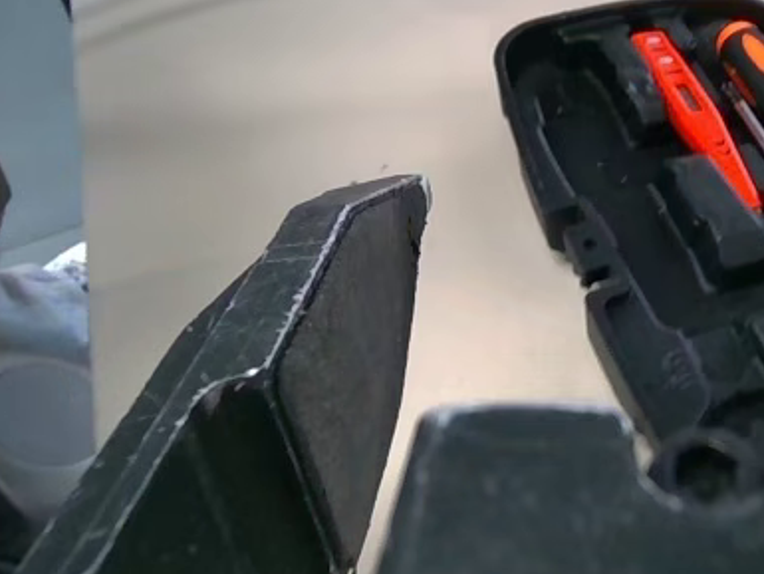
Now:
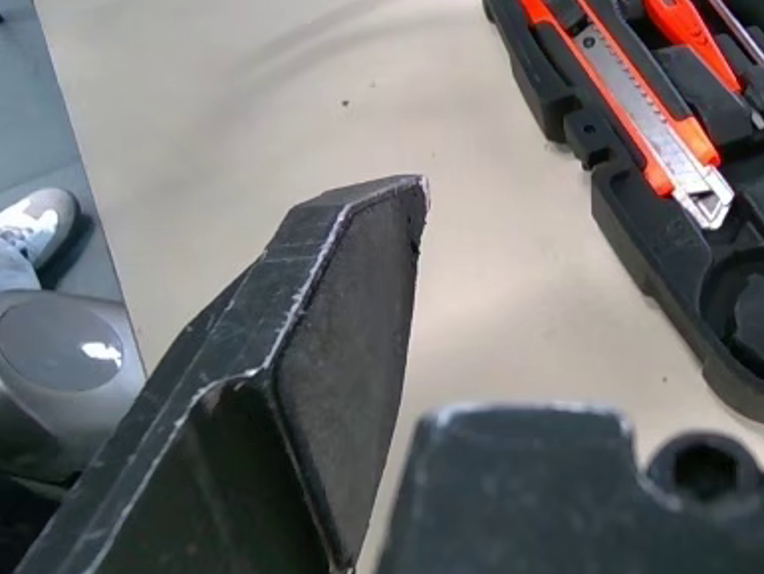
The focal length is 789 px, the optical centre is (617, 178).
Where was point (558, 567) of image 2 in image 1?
on the gripper
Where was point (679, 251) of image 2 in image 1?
[674, 389]
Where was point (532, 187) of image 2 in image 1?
[528, 300]
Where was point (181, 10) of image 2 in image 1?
[200, 92]
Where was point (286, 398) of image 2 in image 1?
on the gripper
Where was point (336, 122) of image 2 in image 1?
hidden
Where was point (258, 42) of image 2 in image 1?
[270, 128]
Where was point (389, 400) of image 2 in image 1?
on the gripper
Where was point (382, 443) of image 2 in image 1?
on the gripper
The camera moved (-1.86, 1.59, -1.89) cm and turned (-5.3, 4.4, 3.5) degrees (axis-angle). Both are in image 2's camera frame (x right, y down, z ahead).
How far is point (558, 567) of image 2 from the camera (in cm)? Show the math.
Same point in image 1: it moves with the camera, so can't triangulate
Depth ≈ 4.4 cm
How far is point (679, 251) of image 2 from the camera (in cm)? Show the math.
Same point in image 1: (674, 389)
Lens distortion: small
Corrected for the turn = (674, 389) rotated by (5.3, -4.4, -3.5) degrees = (623, 310)
Disparity in y = 310 - 251 = 59 px
Pixels from centre = 310 - 178 = 132 px
Depth = (focal length * move down - pixels from centre * move ahead) / disparity = (789 * 1.59 - 132 * (-1.89)) / 59 = (1254.51 - (-249.48)) / 59 = 1503.99 / 59 = 25.5 cm
